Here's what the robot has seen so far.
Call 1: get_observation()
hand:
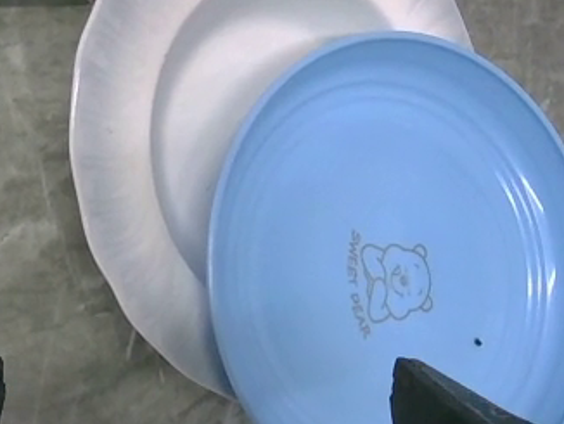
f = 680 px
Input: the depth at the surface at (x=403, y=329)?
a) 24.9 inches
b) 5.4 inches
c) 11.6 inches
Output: c
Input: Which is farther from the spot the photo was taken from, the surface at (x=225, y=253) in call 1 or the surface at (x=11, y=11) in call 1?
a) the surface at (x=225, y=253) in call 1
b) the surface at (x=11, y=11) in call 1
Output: b
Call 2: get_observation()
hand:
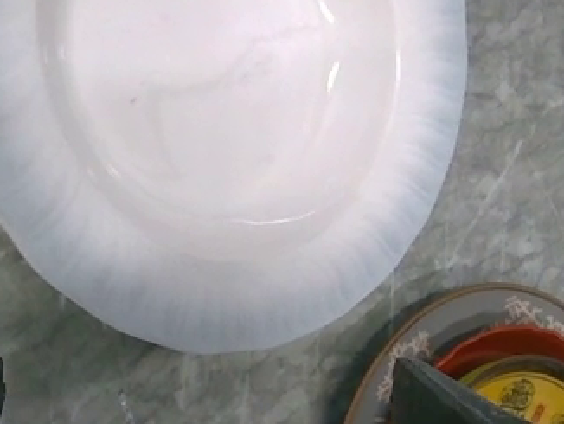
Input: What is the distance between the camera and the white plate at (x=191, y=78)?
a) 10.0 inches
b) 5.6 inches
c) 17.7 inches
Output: a
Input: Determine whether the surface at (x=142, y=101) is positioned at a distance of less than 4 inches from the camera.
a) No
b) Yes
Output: a
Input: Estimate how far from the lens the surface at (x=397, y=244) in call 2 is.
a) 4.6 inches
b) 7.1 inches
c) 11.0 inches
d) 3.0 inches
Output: c
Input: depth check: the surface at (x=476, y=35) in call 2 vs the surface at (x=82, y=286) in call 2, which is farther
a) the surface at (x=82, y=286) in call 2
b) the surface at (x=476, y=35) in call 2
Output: b
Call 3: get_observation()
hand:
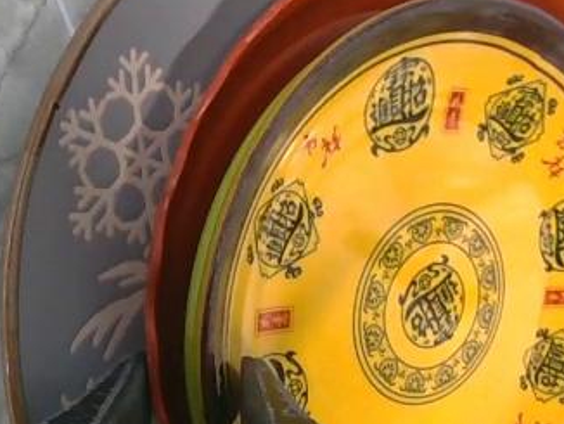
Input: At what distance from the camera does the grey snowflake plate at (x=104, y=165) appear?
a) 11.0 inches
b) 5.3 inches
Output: b
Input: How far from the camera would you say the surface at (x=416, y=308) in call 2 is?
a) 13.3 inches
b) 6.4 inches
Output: a
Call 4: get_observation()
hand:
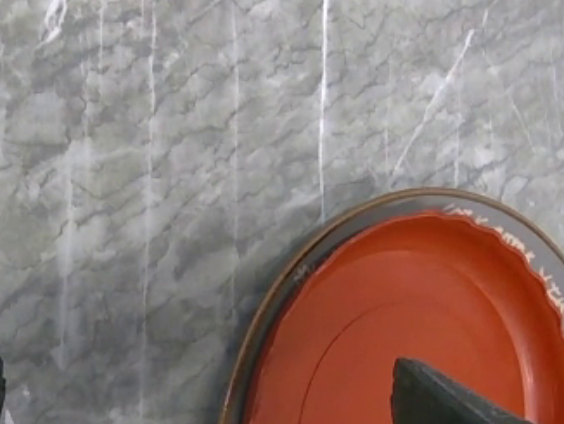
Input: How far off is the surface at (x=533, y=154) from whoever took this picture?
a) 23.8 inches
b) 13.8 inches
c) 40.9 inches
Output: b
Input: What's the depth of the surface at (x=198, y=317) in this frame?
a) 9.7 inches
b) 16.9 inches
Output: a
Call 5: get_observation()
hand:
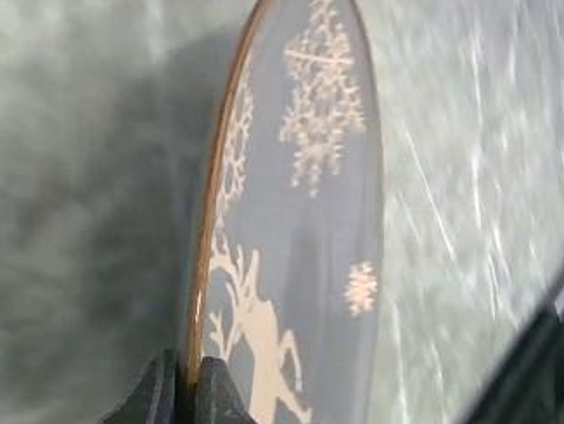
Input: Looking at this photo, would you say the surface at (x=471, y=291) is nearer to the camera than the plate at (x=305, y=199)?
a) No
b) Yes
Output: a
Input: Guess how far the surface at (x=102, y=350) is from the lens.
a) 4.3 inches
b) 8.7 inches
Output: b
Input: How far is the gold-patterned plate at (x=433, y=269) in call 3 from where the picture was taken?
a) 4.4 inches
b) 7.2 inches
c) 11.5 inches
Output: b
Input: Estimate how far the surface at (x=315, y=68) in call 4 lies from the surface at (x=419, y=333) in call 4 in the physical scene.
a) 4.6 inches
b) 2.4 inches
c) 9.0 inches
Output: a
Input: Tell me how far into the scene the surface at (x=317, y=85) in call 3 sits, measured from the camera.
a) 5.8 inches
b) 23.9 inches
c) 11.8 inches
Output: a
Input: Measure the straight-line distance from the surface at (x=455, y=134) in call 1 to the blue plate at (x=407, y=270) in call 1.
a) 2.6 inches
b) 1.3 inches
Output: a
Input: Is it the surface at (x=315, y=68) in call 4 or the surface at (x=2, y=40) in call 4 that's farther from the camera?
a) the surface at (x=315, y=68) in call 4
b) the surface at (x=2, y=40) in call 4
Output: a
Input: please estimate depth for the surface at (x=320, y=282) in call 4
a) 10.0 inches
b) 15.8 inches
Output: a
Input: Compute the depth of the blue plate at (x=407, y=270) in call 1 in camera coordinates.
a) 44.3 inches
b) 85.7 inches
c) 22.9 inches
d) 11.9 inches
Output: d
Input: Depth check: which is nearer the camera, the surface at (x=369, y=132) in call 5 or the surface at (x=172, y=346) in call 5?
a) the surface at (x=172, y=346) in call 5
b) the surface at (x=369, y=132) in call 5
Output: a
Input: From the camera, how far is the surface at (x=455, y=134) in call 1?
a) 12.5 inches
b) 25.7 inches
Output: a
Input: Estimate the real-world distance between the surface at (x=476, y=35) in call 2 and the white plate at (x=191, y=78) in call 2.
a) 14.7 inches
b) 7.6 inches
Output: b
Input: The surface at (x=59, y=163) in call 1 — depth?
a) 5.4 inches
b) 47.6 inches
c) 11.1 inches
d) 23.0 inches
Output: c
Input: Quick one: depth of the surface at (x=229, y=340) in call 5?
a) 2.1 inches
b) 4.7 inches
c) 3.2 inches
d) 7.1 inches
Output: d
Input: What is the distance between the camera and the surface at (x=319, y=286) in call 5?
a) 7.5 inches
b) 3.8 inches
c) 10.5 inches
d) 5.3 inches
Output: c
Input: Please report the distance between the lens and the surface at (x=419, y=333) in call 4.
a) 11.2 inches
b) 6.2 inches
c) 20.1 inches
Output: a
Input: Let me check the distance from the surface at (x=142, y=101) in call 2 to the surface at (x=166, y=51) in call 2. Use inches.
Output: 0.8 inches
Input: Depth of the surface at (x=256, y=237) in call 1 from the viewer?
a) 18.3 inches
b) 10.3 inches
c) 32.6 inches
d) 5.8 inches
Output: b
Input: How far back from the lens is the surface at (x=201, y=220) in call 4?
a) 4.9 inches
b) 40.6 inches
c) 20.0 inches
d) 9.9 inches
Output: d
